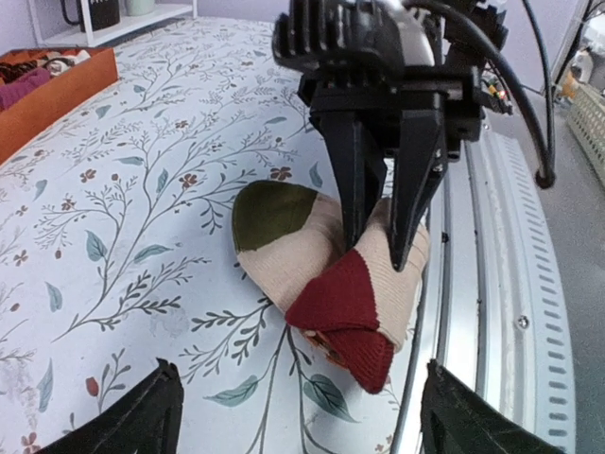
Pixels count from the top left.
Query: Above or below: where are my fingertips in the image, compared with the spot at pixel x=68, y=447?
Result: Above.
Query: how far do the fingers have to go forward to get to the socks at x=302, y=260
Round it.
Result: Approx. 3 in.
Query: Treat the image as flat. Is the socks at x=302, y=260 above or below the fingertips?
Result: Above.
